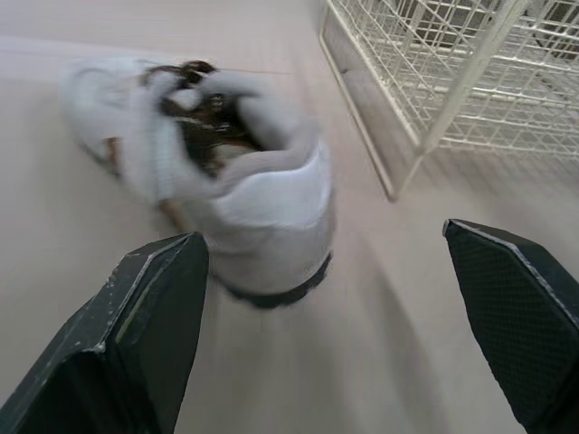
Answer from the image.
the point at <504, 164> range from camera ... 249mm.
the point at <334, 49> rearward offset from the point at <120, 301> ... 260mm.
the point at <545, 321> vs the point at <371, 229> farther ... The point at <371, 229>.
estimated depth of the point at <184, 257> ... 81mm.
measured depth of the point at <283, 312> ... 141mm.
